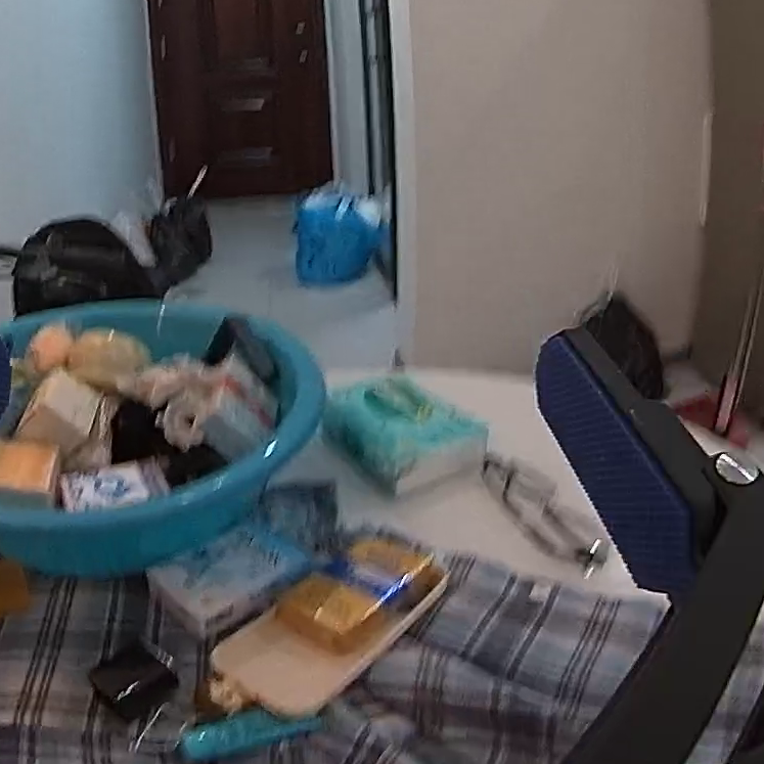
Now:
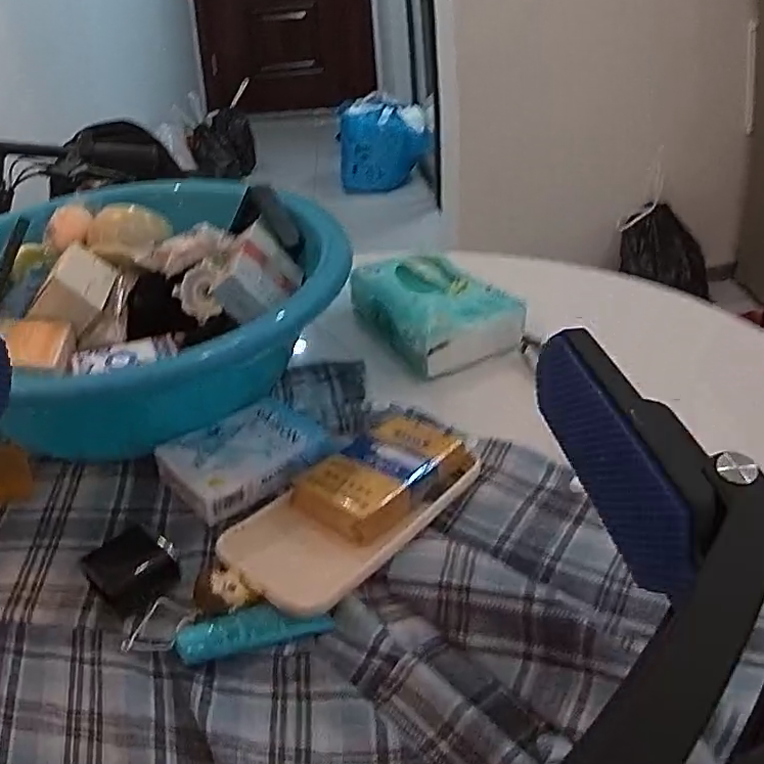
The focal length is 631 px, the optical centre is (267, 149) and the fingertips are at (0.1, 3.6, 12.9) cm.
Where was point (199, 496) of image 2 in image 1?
[192, 614]
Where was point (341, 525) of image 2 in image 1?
[323, 637]
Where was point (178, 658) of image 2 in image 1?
[183, 757]
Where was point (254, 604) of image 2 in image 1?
[248, 709]
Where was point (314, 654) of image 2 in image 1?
[306, 748]
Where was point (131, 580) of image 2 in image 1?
[133, 689]
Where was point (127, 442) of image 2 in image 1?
[117, 562]
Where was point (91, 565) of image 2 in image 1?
[94, 676]
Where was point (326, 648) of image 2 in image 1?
[316, 744]
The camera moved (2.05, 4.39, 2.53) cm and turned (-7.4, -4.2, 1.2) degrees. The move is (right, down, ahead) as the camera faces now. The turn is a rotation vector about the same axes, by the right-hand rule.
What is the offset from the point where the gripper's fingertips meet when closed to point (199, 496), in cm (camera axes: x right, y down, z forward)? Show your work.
In image 1: (192, 614)
Lens distortion: too large to triangulate
Depth by eye: about 29.2 cm
Right of the camera: about -3.5 cm
Down from the camera: about 18.1 cm
Offset = (right, down, depth) - fingertips = (-3.5, 18.1, 29.2) - (0.1, 3.6, 12.9) = (-3.6, 14.5, 16.3) cm
Is that point where the fingertips would close? no
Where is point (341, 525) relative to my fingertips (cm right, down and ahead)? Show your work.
In image 1: (323, 637)
Lens distortion: too large to triangulate
Depth by eye: about 27.6 cm
Right of the camera: about 3.7 cm
Down from the camera: about 19.0 cm
Offset = (right, down, depth) - fingertips = (3.7, 19.0, 27.6) - (0.1, 3.6, 12.9) = (3.6, 15.4, 14.7) cm
Is that point where the fingertips would close? no
